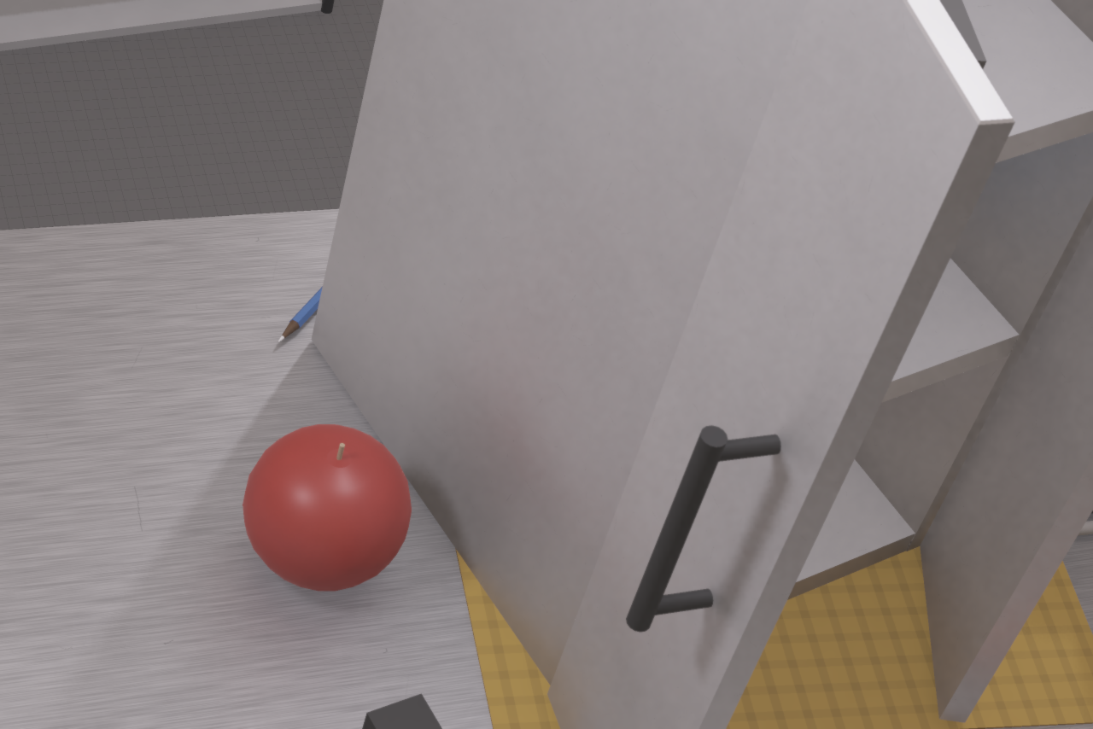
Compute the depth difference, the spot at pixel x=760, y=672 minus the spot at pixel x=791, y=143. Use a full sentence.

The range offset of the spot at pixel x=760, y=672 beyond the spot at pixel x=791, y=143 is 0.34 meters.

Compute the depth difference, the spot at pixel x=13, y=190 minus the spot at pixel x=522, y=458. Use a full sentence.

The range offset of the spot at pixel x=13, y=190 beyond the spot at pixel x=522, y=458 is 1.33 meters.

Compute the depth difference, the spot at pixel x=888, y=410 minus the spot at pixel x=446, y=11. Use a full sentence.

The range offset of the spot at pixel x=888, y=410 beyond the spot at pixel x=446, y=11 is 0.19 meters.

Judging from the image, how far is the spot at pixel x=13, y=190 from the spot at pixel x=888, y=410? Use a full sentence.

The real-world distance between the spot at pixel x=13, y=190 and the spot at pixel x=888, y=410 is approximately 1.42 meters.

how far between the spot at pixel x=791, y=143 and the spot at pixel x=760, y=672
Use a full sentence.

distance from the spot at pixel x=791, y=143 to the spot at pixel x=760, y=672 is roughly 0.42 meters

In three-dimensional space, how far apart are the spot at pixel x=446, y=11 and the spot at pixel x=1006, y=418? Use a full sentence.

In the real scene, the spot at pixel x=446, y=11 and the spot at pixel x=1006, y=418 are separated by 0.35 meters, point to point.

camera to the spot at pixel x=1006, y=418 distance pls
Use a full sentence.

The estimated depth of the spot at pixel x=1006, y=418 from the camera is 1.24 meters.

